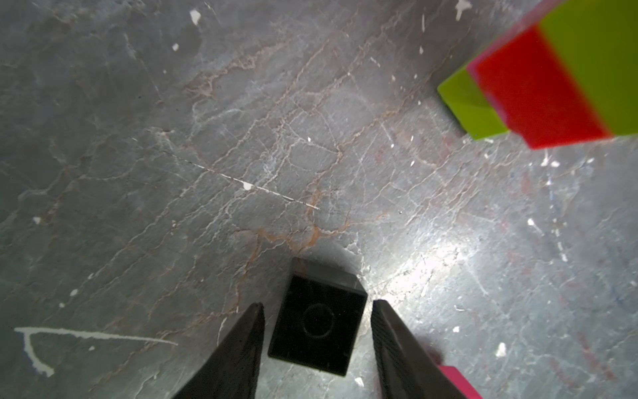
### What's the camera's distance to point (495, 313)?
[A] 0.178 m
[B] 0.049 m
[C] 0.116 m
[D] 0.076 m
[C] 0.116 m

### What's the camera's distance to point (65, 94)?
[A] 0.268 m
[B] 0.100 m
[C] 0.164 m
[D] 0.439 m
[B] 0.100 m

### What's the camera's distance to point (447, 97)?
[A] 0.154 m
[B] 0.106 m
[B] 0.106 m

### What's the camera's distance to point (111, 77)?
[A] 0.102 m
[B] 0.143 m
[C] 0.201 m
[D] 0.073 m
[A] 0.102 m

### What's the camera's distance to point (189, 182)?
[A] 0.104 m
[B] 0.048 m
[A] 0.104 m

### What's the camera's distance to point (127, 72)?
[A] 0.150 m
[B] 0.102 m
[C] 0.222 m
[B] 0.102 m

